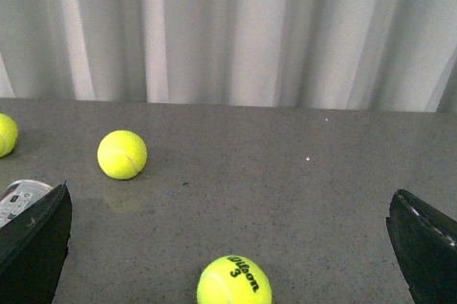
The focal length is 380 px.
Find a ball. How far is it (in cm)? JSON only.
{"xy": [233, 290], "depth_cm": 32.0}
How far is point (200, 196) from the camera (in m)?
0.509
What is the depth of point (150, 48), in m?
0.681
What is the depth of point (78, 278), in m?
0.398
